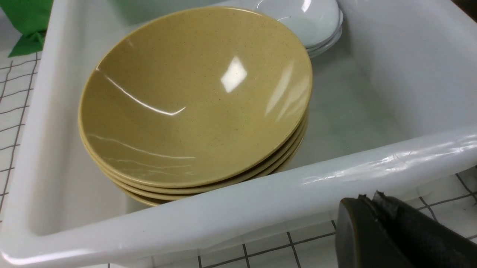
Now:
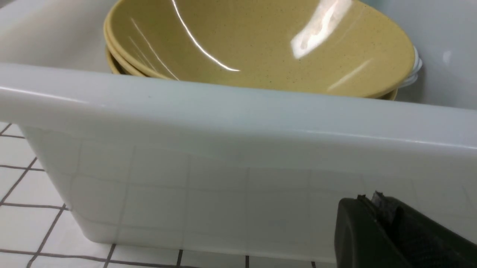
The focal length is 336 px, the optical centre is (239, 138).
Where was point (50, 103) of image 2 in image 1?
[93, 254]
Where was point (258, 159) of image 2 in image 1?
[214, 240]
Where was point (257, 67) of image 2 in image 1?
[205, 89]
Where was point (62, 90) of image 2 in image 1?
[96, 243]
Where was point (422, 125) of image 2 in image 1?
[297, 187]
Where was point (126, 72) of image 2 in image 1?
[115, 173]
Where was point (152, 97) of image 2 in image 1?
[144, 229]
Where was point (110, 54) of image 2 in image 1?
[99, 163]
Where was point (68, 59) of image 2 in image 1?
[70, 167]
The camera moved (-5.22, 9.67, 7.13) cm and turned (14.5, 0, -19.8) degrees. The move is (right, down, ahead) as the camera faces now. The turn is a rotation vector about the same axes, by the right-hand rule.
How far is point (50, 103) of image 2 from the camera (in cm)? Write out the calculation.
Same point in image 1: (93, 254)
Lens distortion: small
Corrected for the turn = (93, 254) rotated by (-14.5, 0, 19.8) degrees = (28, 292)
Parallax in y = 292 - 103 = 189 px
Pixels from centre = 292 - 138 = 154 px
Depth = (focal length * move down - pixels from centre * move ahead) / parallax = (336 * 9.67 - 154 * 7.13) / 189 = (3249.12 - 1098.02) / 189 = 2151.1 / 189 = 11.4 cm
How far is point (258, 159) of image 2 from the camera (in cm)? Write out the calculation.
Same point in image 1: (214, 240)
Lens distortion: small
Corrected for the turn = (214, 240) rotated by (-14.5, 0, 19.8) degrees = (159, 324)
Parallax in y = 324 - 159 = 165 px
Pixels from centre = 324 - 138 = 186 px
Depth = (focal length * move down - pixels from centre * move ahead) / parallax = (336 * 9.67 - 186 * 7.13) / 165 = (3249.12 - 1326.18) / 165 = 1922.94 / 165 = 11.7 cm
